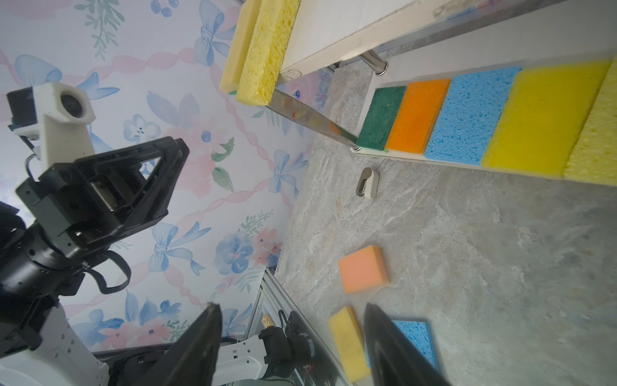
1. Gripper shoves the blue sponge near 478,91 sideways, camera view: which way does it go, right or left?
right
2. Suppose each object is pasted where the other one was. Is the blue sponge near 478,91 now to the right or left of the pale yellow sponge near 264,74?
left
